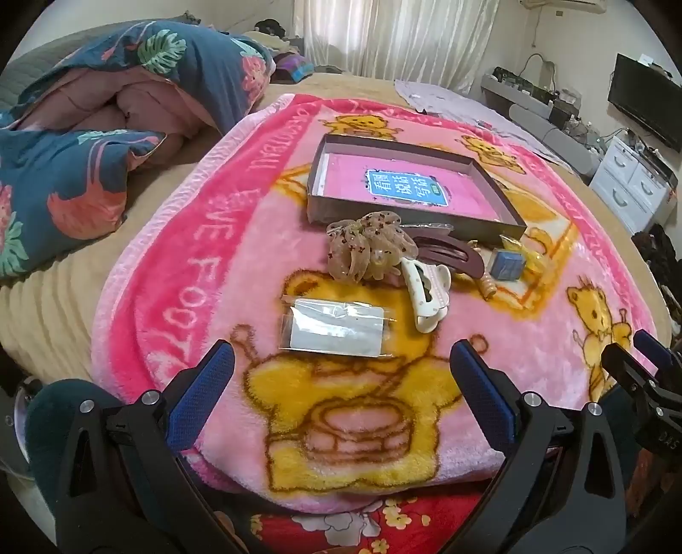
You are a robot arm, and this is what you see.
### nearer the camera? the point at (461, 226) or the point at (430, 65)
the point at (461, 226)

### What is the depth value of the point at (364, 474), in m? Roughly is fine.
approximately 0.15 meters

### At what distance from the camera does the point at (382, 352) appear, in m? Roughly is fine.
approximately 0.20 meters

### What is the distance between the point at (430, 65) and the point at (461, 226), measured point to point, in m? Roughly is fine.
approximately 2.86 meters

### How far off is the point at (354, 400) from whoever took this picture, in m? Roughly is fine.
approximately 0.18 meters

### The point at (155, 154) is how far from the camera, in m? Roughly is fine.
approximately 0.41 meters

